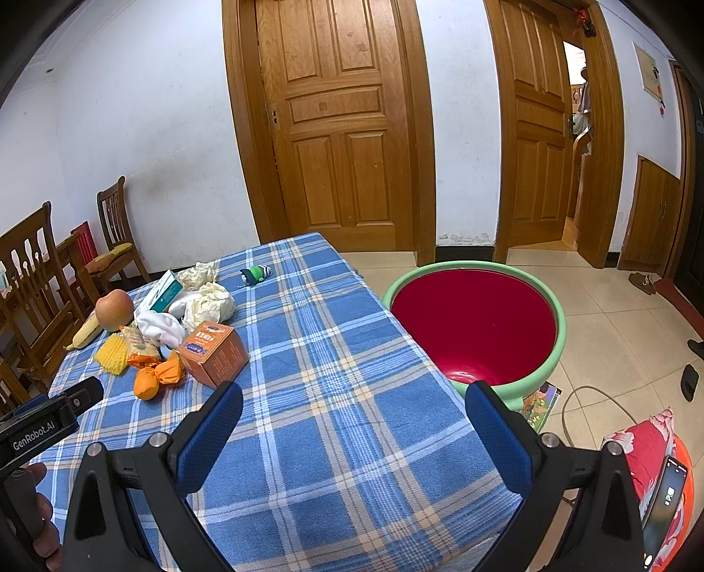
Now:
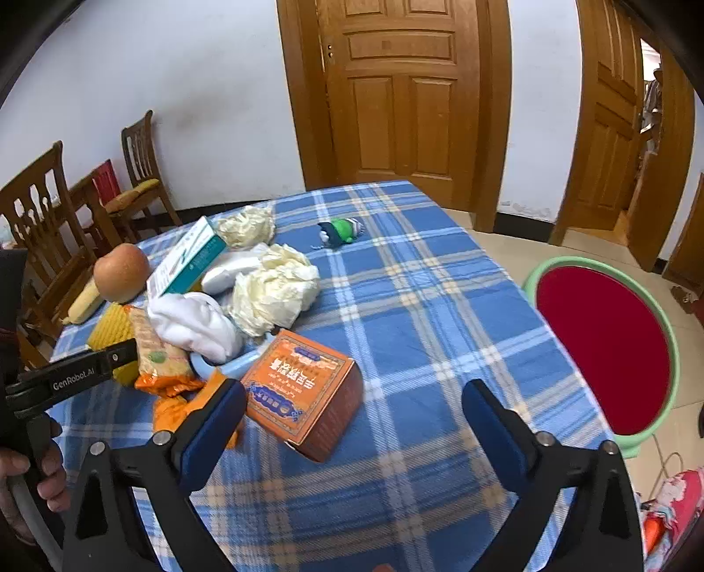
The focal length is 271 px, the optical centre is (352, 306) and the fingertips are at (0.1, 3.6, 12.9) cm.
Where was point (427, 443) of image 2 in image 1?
[280, 378]
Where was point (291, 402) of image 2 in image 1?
[202, 347]
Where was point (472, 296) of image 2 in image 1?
[330, 300]
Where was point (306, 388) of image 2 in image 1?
[210, 341]
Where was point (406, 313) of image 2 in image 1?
[283, 315]
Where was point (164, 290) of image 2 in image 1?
[145, 312]
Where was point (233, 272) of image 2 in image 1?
[186, 302]
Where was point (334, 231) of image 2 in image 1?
[250, 274]
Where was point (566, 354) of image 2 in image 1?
[398, 326]
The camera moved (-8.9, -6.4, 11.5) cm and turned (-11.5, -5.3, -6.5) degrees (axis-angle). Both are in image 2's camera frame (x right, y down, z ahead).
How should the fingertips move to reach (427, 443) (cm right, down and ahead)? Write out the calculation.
Same point in image 1: (280, 378)
Lens distortion: too large to triangulate
Estimated depth: about 13.1 cm
Right of the camera: about 4.1 cm
Down from the camera: about 7.5 cm
Offset = (right, down, depth) - fingertips = (4.1, 7.5, 13.1) - (0.1, 3.6, 12.9) = (4.0, 3.9, 0.2) cm
Between the fingers? no
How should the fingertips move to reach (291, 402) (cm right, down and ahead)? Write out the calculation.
Same point in image 1: (202, 347)
Lens distortion: noticeable, but triangulation still works here
Without the rotation = (202, 347) rotated by (11.5, 5.3, 6.5) degrees = (233, 277)
Parallax in y = 277 - 402 = -125 px
Pixels from centre = 277 - 306 = -29 px
Depth = (focal length * move down - pixels from centre * move ahead) / parallax = (271 * (-6.4) - (-29) * 11.5) / (-125) = (-1734.4 - (-333.5)) / (-125) = -1400.9 / (-125) = 11.2 cm
Right of the camera: about -2.7 cm
Down from the camera: about 4.3 cm
Offset = (right, down, depth) - fingertips = (-2.7, 4.3, 11.2) - (0.1, 3.6, 12.9) = (-2.8, 0.7, -1.7) cm
Between the fingers? maybe
